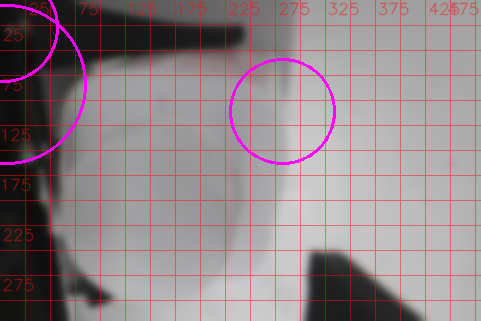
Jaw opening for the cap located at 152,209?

3.8 cm

